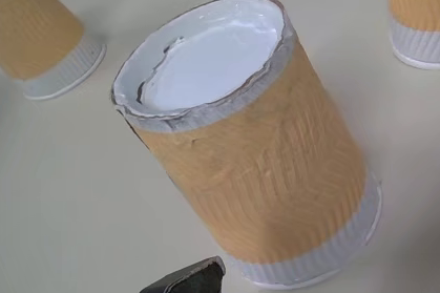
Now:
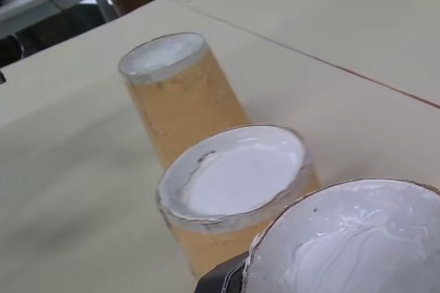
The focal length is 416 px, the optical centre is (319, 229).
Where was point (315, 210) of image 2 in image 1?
moved
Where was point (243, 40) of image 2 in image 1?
out of view
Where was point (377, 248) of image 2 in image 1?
out of view
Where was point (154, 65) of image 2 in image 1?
out of view
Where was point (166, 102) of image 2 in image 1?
out of view
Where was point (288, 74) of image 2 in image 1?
out of view
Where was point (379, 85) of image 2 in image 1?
out of view
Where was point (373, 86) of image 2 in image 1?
out of view
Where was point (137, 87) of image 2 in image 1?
out of view
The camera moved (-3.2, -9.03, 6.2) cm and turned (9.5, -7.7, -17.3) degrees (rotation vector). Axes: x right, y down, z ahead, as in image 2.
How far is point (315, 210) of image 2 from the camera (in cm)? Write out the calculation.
Same point in image 1: it moved, so can't triangulate
Estimated depth ≈ 8.7 cm
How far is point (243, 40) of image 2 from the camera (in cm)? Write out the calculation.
Same point in image 1: out of view, so can't triangulate
Estimated depth ≈ 44.1 cm
